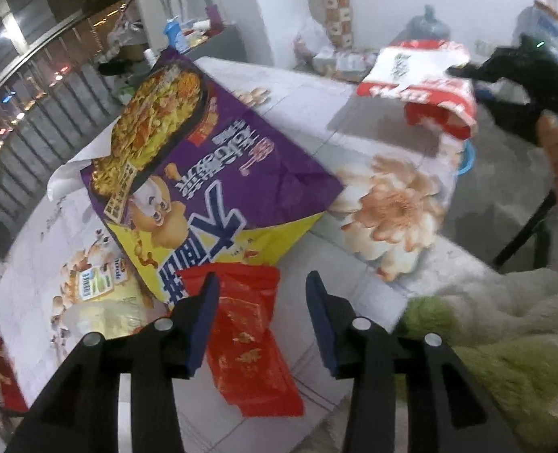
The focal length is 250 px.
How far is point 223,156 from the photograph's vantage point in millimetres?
174

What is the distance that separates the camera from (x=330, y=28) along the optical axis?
1.194 m

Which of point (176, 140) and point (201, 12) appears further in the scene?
point (201, 12)

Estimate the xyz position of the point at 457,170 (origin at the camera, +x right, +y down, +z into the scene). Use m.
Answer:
(0.181, -0.054, 0.196)

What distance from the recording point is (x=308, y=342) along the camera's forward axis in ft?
0.498

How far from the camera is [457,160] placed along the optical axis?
20.1 centimetres

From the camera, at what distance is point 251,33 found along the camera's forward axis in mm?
1102

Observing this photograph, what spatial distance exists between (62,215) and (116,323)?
266 millimetres

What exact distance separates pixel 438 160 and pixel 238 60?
131.7cm

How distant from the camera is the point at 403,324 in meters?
0.155

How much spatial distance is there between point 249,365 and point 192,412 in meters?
0.079

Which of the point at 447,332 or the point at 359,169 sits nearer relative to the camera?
the point at 447,332

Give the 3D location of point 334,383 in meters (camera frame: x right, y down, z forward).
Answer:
(0.037, 0.101, 0.133)

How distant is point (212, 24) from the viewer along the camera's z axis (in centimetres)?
92.9

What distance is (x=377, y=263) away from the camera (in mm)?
170

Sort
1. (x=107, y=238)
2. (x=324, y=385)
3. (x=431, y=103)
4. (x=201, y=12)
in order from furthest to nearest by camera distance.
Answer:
(x=201, y=12) → (x=107, y=238) → (x=431, y=103) → (x=324, y=385)

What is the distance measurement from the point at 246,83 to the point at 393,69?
0.826ft

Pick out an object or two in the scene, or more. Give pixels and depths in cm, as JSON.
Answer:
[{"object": "red wrapper", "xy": [250, 340], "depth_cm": 12.0}, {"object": "yellow label", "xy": [105, 304], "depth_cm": 18.0}, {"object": "flowered table", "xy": [395, 211], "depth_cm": 18.7}]
